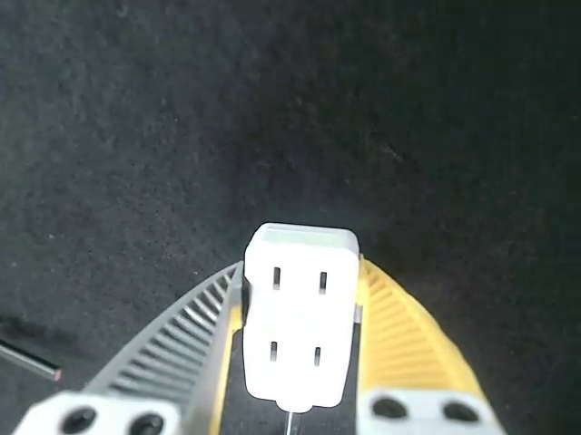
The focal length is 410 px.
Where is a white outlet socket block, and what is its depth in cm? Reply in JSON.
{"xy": [301, 269], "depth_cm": 10.7}
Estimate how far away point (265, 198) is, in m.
0.12
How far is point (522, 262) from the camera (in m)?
0.12
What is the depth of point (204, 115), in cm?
11.8
